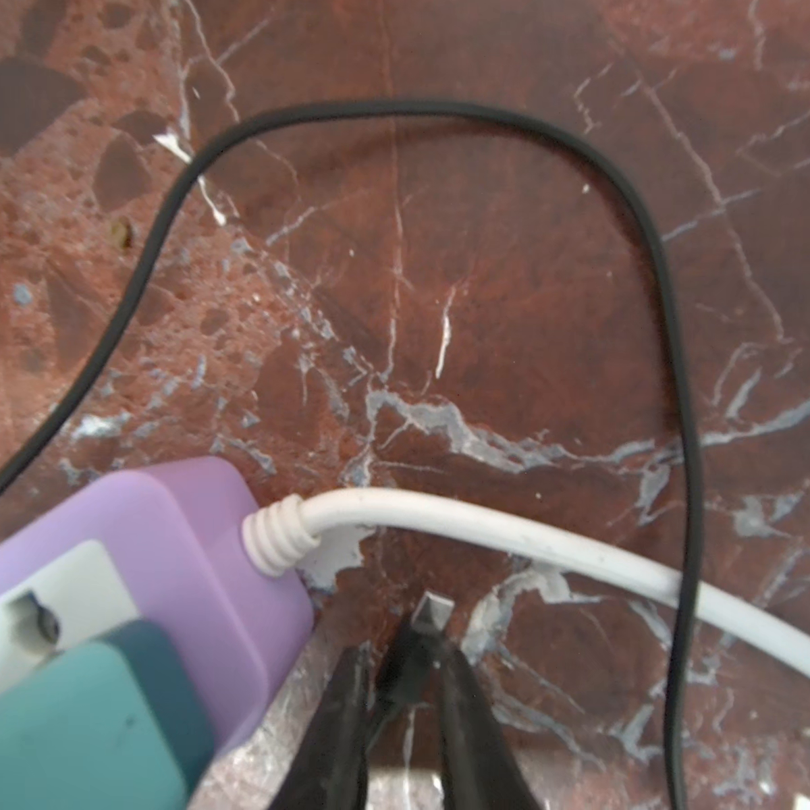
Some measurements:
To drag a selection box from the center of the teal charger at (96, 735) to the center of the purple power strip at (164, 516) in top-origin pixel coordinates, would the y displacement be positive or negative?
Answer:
negative
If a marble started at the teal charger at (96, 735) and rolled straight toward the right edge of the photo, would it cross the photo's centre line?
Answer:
yes
